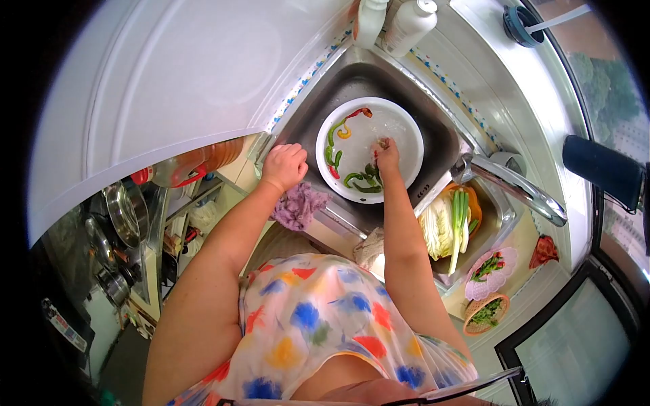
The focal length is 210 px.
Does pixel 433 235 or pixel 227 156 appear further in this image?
pixel 433 235

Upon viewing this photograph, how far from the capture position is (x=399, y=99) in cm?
50.7

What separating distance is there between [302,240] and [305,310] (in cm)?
47.3

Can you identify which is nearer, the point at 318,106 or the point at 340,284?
the point at 340,284

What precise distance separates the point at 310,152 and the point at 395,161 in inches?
10.29

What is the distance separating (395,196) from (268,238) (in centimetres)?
49.6

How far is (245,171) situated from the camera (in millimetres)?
475

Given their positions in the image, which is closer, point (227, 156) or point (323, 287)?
point (323, 287)

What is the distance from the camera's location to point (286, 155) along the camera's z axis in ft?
1.42

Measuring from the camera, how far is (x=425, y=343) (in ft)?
0.71

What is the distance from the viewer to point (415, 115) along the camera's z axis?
551 mm

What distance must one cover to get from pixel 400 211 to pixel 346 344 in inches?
13.00

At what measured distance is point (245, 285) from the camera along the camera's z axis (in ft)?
0.97

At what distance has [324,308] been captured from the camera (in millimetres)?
256

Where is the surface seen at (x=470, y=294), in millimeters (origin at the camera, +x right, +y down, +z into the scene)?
(462, 310, 613)

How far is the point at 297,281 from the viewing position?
297 millimetres

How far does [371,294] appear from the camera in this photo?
30.0 cm

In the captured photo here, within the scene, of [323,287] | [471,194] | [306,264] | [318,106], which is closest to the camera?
[323,287]

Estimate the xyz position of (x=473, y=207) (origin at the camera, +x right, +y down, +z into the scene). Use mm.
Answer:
(457, -9, 631)

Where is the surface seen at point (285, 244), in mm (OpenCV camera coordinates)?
(-186, 111, 643)

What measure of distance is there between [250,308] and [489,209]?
849 millimetres

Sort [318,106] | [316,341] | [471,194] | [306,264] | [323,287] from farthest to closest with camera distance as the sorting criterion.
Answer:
[471,194] > [318,106] > [306,264] > [323,287] > [316,341]

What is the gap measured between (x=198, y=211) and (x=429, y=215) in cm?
134.0
